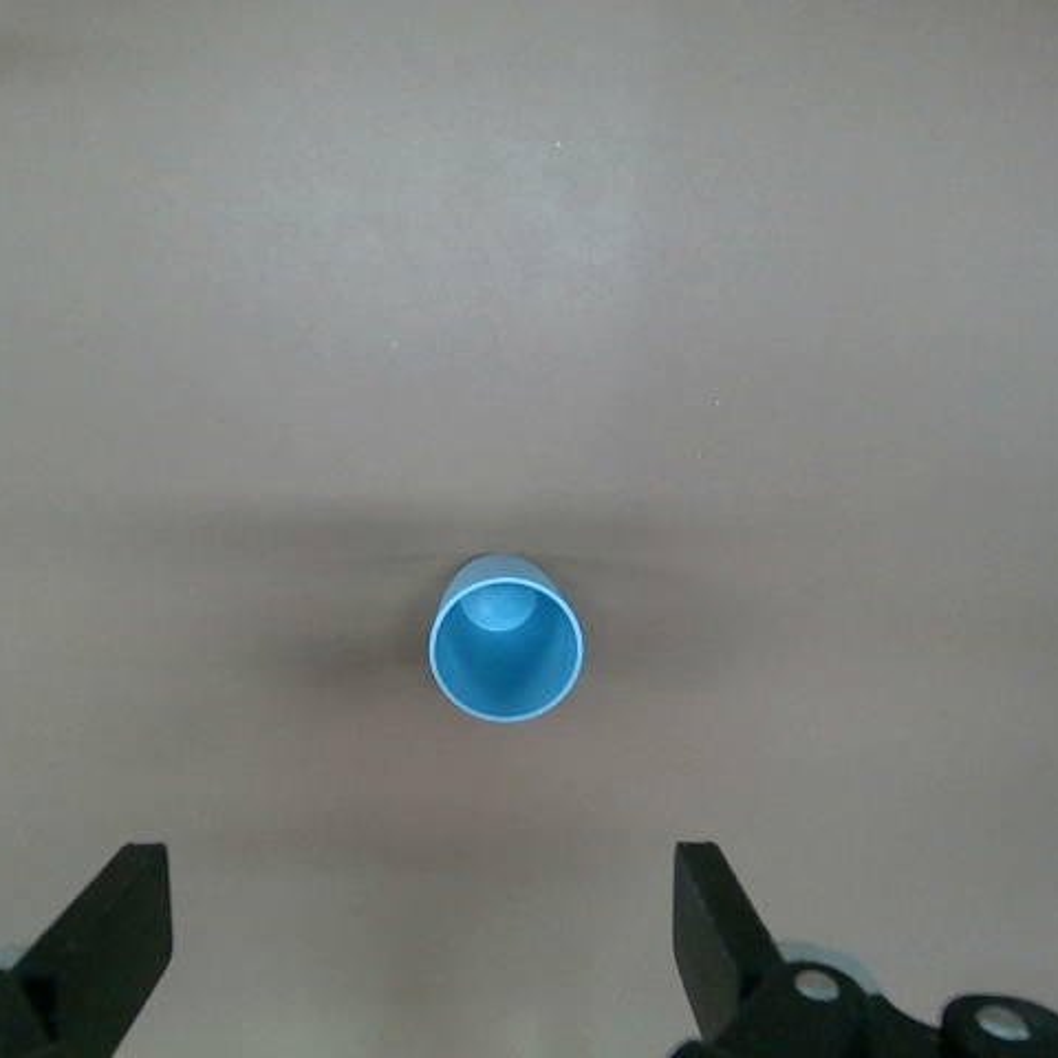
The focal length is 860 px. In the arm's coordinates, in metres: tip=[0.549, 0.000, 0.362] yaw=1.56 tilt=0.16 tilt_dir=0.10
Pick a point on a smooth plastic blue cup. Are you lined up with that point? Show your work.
Smooth plastic blue cup: pixel (508, 640)
Going straight down, the gripper lands at: (450, 493)
Offset right in the image ~ 0.033 m
Offset up in the image ~ -0.093 m
Image right, in the arm's axes = (cos(yaw), sin(yaw)) = (cos(1.56), sin(1.56)) = (0.011, 1.000)
Image up, in the arm's axes = (-sin(yaw), cos(yaw)) = (-1.000, 0.011)
Move = offset right * image right + offset up * image up = 0.033 * (0.011, 1.000) + (-0.093) * (-1.000, 0.011) = (0.093, 0.032) m
New position = tip + move = (0.549, 0.000) + (0.093, 0.032) = (0.642, 0.032) m
Length of the move = sqrt(0.093**2 + 0.032**2) = 0.098 m
Lined up (within 0.02 m)? 0.098 >= 0.02, so no
